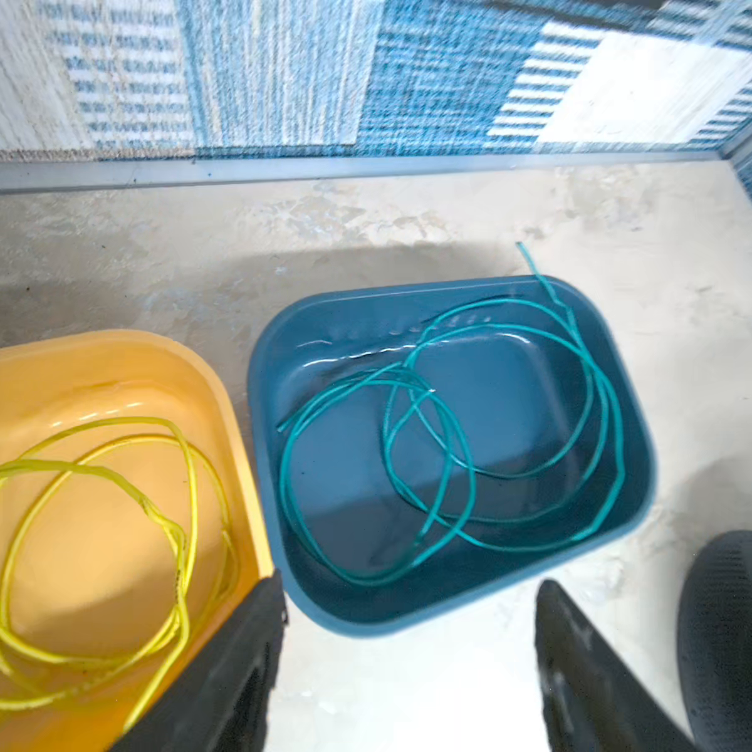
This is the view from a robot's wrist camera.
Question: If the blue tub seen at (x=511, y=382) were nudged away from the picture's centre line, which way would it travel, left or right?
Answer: Right.

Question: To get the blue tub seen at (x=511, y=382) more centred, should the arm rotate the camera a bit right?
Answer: Yes.

